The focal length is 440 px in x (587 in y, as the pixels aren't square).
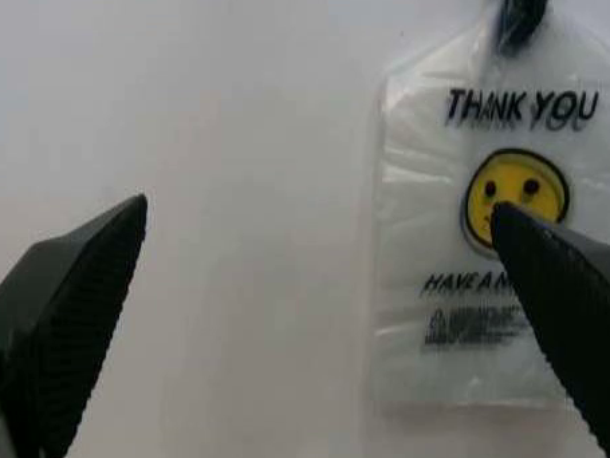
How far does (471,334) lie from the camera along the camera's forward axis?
52.8 centimetres

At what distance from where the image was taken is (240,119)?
0.475m

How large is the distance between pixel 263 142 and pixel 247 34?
8.9cm

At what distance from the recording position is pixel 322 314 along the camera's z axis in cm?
52.7

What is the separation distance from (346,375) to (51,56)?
430mm

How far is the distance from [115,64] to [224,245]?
0.187m

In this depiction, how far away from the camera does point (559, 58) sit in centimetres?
48.7

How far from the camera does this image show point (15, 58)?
436 mm

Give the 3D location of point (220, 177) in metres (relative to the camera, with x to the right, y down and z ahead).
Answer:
(-0.094, -0.043, 0.483)

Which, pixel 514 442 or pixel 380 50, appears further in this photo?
pixel 514 442

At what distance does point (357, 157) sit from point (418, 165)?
0.067m

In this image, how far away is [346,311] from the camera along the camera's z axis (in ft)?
1.736

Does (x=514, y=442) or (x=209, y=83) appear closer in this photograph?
(x=209, y=83)

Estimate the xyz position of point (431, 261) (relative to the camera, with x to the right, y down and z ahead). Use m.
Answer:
(0.140, 0.027, 0.496)

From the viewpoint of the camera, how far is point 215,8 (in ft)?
1.479

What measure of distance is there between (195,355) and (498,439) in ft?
1.312

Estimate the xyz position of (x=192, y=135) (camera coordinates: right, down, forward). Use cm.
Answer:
(-12.3, -7.7, 47.2)

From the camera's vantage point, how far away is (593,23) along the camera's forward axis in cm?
50.2

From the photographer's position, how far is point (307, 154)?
1.608ft

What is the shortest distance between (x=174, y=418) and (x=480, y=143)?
16.95 inches

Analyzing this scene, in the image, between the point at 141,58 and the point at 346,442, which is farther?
the point at 346,442
